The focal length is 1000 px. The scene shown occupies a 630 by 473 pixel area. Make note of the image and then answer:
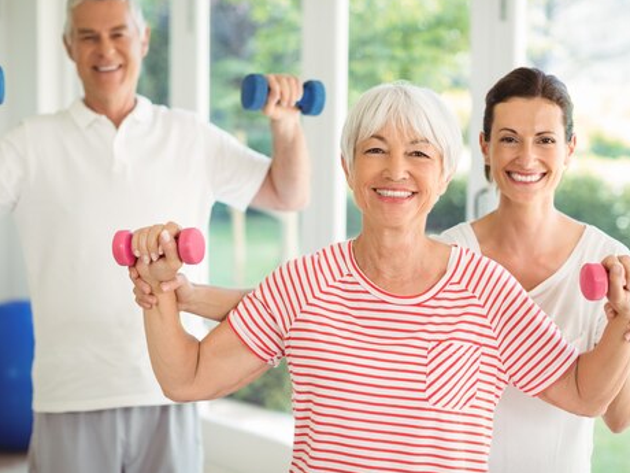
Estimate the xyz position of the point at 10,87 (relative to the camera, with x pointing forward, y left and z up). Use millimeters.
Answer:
(4797, 1458, 715)

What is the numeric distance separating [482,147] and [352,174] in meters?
0.38

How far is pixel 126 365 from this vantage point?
234 centimetres

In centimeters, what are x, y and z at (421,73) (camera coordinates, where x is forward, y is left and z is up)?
(438, -47, 72)

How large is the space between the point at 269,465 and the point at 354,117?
2439 millimetres

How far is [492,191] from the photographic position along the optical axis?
2923 millimetres

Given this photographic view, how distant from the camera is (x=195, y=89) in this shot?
3996 millimetres

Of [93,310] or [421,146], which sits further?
[93,310]

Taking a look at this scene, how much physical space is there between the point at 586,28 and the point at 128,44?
3.07 m

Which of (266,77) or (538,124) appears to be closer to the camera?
(538,124)

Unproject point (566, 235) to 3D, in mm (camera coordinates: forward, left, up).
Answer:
(1830, -464, 2)

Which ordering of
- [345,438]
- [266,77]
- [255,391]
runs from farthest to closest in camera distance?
1. [255,391]
2. [266,77]
3. [345,438]

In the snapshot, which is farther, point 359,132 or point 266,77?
point 266,77

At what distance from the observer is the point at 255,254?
5.06m

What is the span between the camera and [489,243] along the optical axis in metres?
1.84

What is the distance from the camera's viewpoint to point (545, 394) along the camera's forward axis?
1.57 m

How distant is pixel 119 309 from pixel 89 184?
0.99ft

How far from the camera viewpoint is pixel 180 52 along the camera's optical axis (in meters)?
4.05

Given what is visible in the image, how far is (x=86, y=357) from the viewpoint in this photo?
92.0 inches

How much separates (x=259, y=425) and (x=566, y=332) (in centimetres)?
251

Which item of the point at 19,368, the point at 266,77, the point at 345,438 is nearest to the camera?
the point at 345,438

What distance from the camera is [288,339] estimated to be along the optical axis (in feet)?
5.21

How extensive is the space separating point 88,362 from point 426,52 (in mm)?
2497
